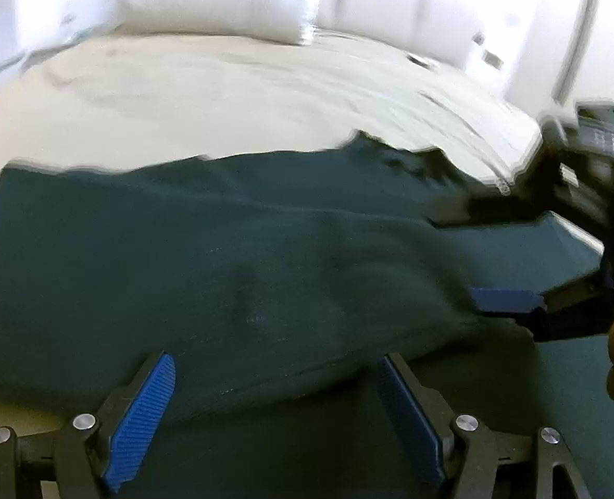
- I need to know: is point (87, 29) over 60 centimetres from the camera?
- yep
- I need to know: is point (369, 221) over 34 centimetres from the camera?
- nope
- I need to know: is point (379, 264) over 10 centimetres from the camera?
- yep
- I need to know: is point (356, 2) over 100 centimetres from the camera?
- yep
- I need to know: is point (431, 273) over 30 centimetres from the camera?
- nope
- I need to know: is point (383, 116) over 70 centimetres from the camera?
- nope
